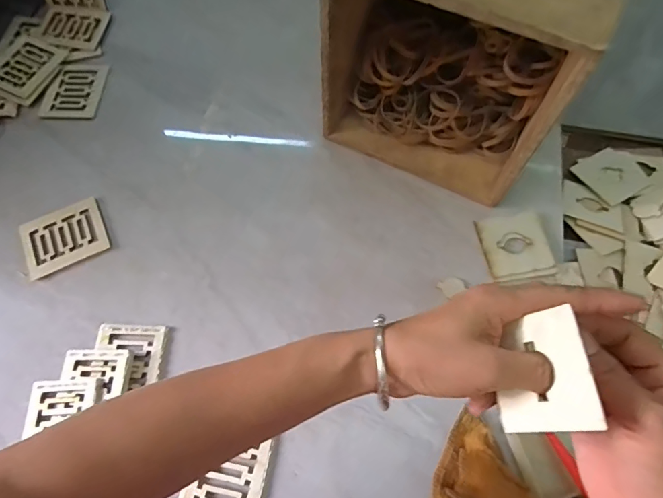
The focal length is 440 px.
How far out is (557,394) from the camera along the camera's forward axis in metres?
0.239

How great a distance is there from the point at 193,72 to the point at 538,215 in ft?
1.405

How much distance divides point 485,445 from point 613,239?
24.5 cm

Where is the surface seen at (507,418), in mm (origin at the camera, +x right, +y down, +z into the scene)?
(103, 99, 264)

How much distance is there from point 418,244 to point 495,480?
0.208m

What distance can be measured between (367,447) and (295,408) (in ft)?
0.502

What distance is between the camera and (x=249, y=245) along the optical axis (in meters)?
0.442

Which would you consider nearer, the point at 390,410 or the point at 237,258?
the point at 390,410

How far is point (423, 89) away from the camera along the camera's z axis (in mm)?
449

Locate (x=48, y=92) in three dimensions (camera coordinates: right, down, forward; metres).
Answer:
(-0.327, -0.181, 0.504)

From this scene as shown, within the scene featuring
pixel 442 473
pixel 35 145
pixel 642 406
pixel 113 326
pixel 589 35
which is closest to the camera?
pixel 642 406

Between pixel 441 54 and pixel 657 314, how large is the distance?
31.6 cm

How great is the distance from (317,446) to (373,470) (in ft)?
0.164

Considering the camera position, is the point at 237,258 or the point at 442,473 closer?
the point at 442,473

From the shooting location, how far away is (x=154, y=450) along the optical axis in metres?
0.227

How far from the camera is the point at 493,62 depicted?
41.8cm

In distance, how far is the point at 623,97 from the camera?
1.742ft

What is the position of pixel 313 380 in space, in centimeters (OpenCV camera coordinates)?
(-1.0, 7.4, 24.9)

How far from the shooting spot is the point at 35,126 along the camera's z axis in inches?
19.59

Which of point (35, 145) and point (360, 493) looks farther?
point (35, 145)

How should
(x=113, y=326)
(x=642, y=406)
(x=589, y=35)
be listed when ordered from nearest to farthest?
1. (x=642, y=406)
2. (x=589, y=35)
3. (x=113, y=326)

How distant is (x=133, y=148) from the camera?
1.645ft

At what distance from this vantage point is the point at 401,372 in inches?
9.87
